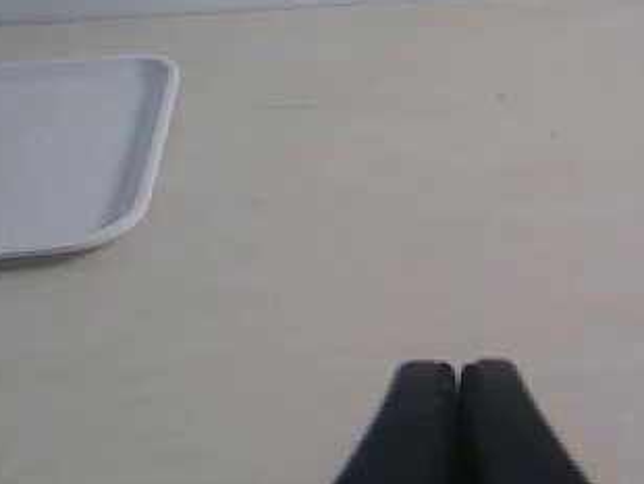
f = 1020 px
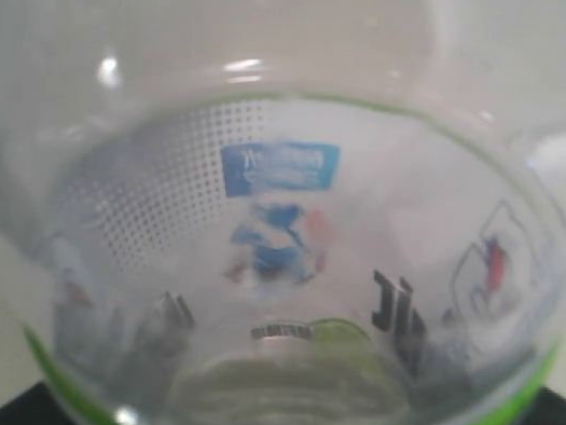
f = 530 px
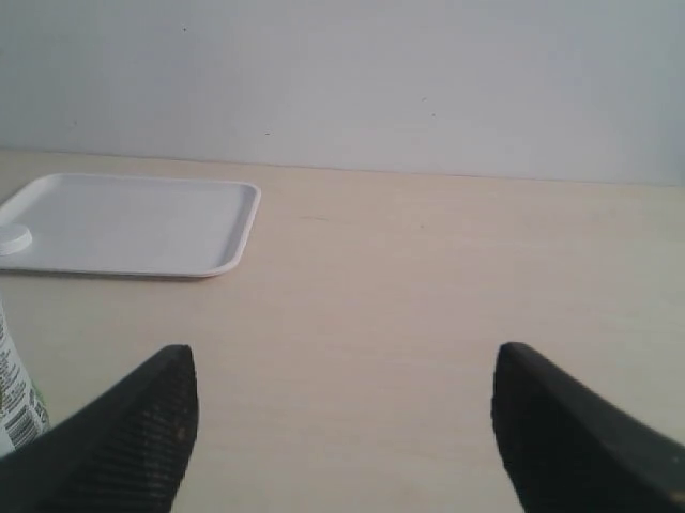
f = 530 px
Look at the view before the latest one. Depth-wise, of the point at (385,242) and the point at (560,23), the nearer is the point at (385,242).
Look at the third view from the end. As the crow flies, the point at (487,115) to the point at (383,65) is 8.7 cm.
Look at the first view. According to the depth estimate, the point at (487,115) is 54.7 cm from the camera.
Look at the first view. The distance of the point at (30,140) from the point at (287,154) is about 14.3 cm.
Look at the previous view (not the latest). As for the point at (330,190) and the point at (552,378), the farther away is the point at (330,190).
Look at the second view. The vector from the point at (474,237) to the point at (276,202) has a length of 10.4 cm.
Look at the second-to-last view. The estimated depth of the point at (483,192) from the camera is 30.1 cm.
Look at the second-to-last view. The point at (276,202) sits 28.3 cm from the camera.
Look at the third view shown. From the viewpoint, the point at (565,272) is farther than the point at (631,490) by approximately 43.9 cm.
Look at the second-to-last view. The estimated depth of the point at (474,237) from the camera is 27.7 cm.
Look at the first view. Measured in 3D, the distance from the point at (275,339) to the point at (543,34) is 30.0 cm.
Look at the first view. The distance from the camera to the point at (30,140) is 57.3 cm.
